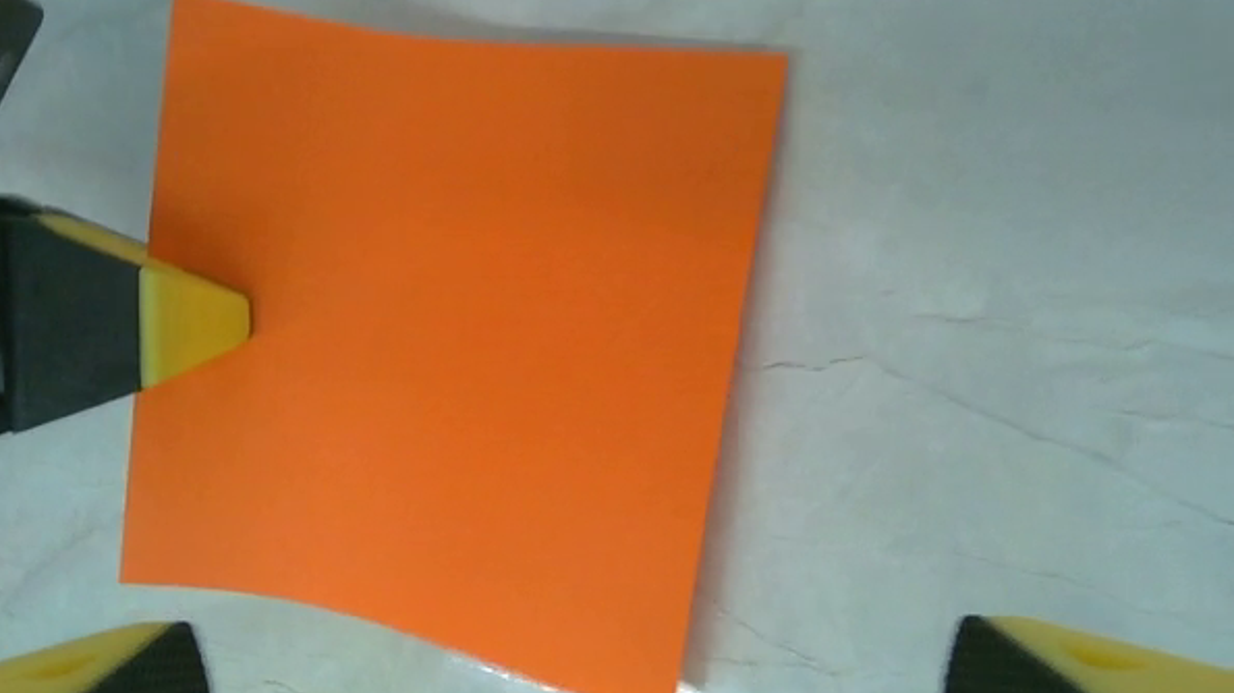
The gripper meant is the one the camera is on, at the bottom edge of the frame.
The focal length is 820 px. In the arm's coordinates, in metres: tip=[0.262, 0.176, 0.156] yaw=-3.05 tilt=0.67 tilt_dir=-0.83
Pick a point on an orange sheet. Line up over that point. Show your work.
Orange sheet: pixel (486, 241)
Where the gripper would land: (803, 505)
Error right in the picture ≈ -0.096 m
Error up in the picture ≈ 0.081 m
Picture right, in the arm's axes = (cos(yaw), sin(yaw)) = (cos(-3.05), sin(-3.05)) = (-0.996, -0.091)
Picture up, in the arm's axes = (-sin(yaw), cos(yaw)) = (0.091, -0.996)
Move = error right * picture right + error up * picture up = -0.096 * (-0.996, -0.091) + 0.081 * (0.091, -0.996) = (0.103, -0.072) m
New position = tip + move = (0.262, 0.176) + (0.103, -0.072) = (0.365, 0.104) m
Distance to move = sqrt(0.103^2 + (-0.072)^2) = 0.126 m
Lined up before the move (within 0.02 m)? 0.126 >= 0.02, so no
